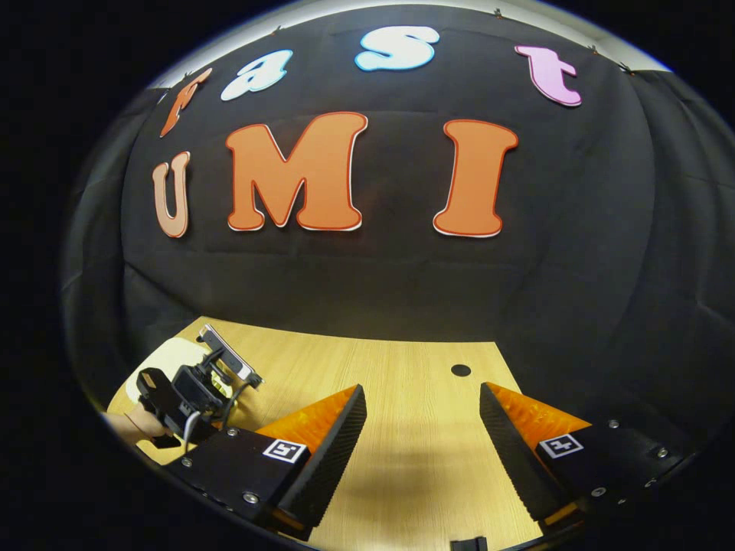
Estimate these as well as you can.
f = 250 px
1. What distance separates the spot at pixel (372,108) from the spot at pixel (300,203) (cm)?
About 29.6 cm
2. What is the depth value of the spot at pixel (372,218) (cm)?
About 53.9 cm
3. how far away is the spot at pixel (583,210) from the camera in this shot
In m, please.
About 0.432 m
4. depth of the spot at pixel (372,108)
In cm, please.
About 41.9 cm
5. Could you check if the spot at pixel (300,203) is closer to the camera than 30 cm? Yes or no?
No
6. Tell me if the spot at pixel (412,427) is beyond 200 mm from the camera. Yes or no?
Yes
